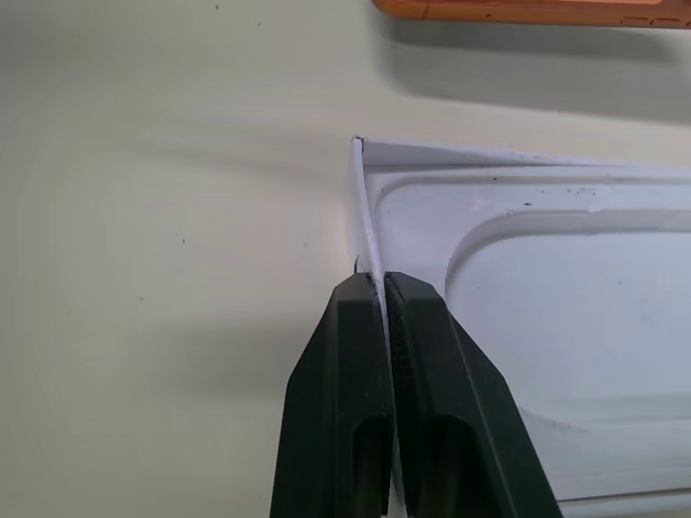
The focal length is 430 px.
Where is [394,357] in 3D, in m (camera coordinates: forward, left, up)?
(0.073, -0.009, -0.017)

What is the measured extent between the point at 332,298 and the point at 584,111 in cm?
15.6

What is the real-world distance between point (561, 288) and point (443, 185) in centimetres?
4.2

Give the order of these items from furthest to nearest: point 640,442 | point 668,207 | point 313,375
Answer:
point 668,207
point 640,442
point 313,375

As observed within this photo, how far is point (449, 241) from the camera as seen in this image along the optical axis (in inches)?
4.31

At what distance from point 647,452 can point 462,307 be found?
0.160 feet

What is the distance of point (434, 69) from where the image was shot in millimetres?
172

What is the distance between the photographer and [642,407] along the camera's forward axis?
3.80 inches

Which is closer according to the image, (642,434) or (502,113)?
(642,434)

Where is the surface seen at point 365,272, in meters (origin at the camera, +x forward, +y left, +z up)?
(0.102, -0.006, -0.003)

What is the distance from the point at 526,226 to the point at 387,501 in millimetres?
83

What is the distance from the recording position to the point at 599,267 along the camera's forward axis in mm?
116

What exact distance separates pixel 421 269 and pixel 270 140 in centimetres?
6.4

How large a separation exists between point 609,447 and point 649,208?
0.228ft

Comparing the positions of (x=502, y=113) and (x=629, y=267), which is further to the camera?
(x=502, y=113)

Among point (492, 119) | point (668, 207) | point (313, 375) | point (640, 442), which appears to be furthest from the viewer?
point (492, 119)

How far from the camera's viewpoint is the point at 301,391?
0.064 meters

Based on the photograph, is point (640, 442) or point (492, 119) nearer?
point (640, 442)

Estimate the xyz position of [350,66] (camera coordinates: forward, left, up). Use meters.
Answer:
(0.163, -0.004, 0.074)

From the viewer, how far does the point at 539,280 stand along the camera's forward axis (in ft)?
0.369

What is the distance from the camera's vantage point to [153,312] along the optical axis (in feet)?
0.347

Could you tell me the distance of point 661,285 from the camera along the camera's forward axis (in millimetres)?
115

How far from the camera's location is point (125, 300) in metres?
0.106
